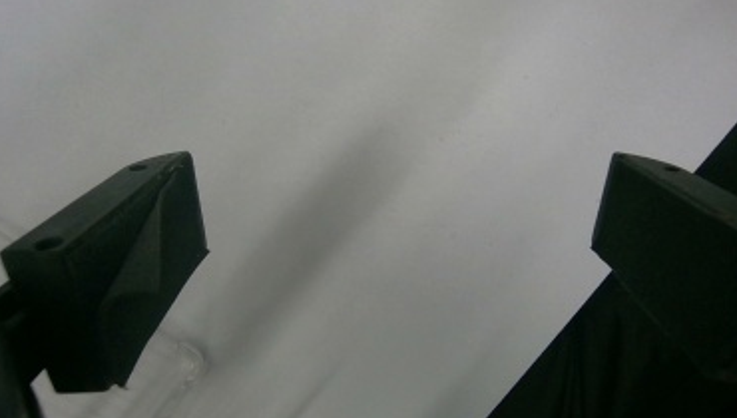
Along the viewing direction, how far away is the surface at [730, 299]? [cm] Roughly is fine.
6 centimeters

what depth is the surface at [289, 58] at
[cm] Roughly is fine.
15 centimeters

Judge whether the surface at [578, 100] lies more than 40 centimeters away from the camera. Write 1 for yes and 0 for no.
0

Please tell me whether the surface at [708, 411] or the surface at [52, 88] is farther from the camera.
the surface at [708, 411]

